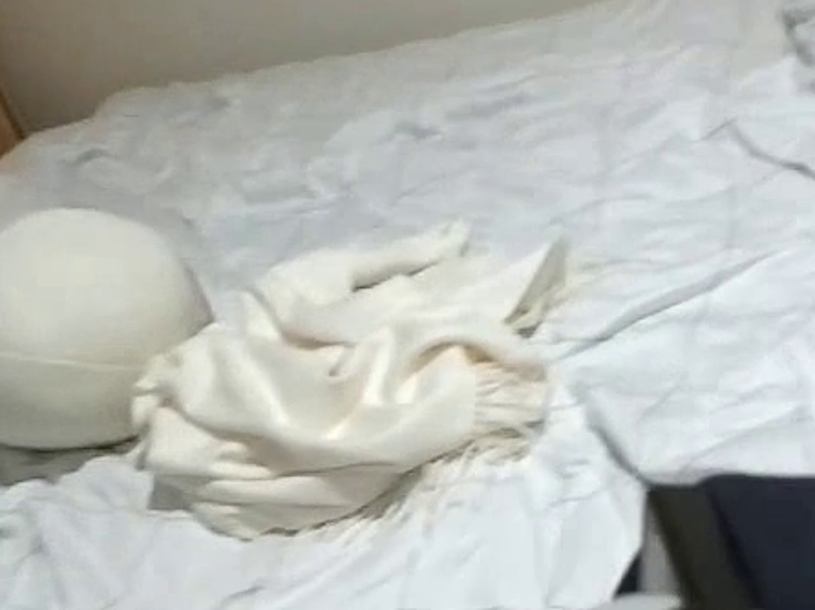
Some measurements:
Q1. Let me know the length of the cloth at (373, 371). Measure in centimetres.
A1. From one end to the other, the cloth at (373, 371) is roughly 52.3 cm.

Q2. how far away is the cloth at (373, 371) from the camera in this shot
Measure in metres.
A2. In this image, the depth of the cloth at (373, 371) is roughly 1.394 m.

